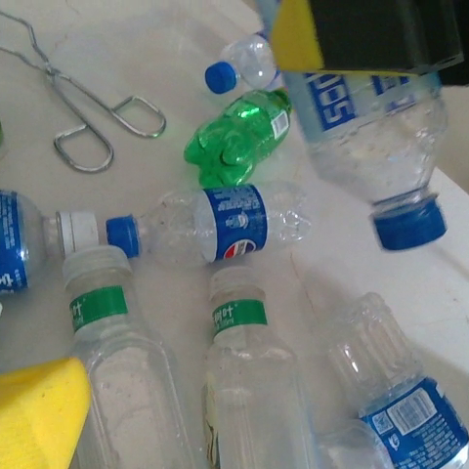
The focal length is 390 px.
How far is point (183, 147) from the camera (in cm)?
37.2
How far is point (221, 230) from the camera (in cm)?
27.9
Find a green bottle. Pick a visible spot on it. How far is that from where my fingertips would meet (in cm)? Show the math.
Where the fingertips would meet: at (279, 377), depth ≈ 9.4 cm
Green bottle: at (238, 147), depth ≈ 32.1 cm
Forward = object depth - fingertip depth = 32.1 - 9.4 = 22.7 cm
Right of the fingertips ≈ -3.0 cm
Down from the fingertips ≈ -10.7 cm
Straight-line distance = √(forward² + right² + down²) = √(22.7² + (-3.0)² + (-10.7)²) = 25.3 cm
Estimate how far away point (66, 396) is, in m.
0.086
